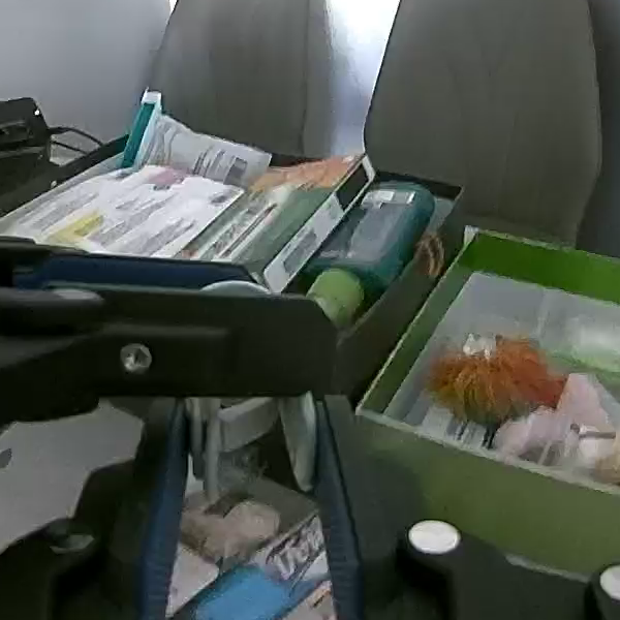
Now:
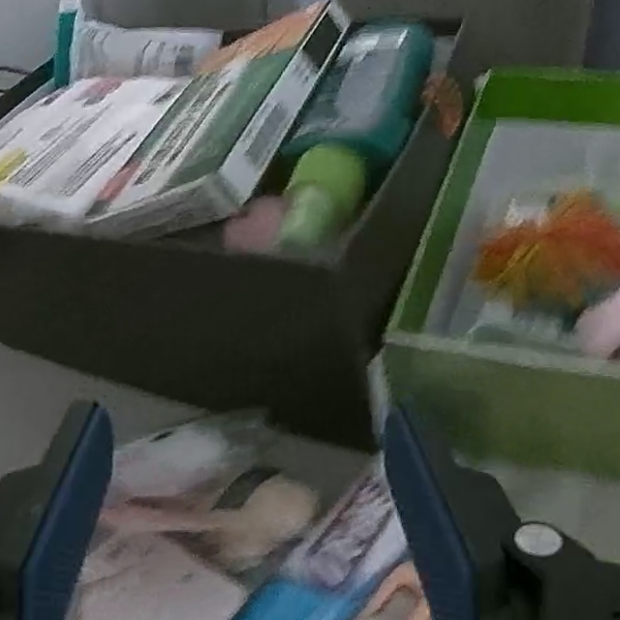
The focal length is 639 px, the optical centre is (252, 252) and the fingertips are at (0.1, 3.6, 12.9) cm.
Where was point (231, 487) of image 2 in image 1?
[219, 500]
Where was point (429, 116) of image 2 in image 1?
[419, 260]
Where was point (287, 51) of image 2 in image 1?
[325, 190]
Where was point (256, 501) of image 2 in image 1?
[236, 513]
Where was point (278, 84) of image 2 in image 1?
[314, 215]
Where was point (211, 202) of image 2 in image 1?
[252, 291]
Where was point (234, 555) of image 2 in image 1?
[214, 547]
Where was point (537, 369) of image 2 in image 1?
[457, 452]
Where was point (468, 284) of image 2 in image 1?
[424, 391]
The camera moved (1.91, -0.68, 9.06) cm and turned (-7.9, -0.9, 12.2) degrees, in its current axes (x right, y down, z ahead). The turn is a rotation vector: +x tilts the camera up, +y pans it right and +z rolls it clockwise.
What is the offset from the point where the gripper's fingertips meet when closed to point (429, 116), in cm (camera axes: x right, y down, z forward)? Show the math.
In image 1: (419, 260)
Lens distortion: too large to triangulate
Estimated depth: about 24.8 cm
Right of the camera: about 7.2 cm
Down from the camera: about -5.5 cm
Offset = (right, down, depth) - fingertips = (7.2, -5.5, 24.8) - (0.1, 3.6, 12.9) = (7.1, -9.1, 11.9) cm
Would closing now pinch that exact spot? no
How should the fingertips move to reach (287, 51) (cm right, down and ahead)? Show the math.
In image 1: (325, 190)
Lens distortion: too large to triangulate
Estimated depth: about 27.6 cm
Right of the camera: about 1.6 cm
Down from the camera: about -9.0 cm
Offset = (right, down, depth) - fingertips = (1.6, -9.0, 27.6) - (0.1, 3.6, 12.9) = (1.5, -12.6, 14.7) cm
Would closing now pinch that exact spot? no
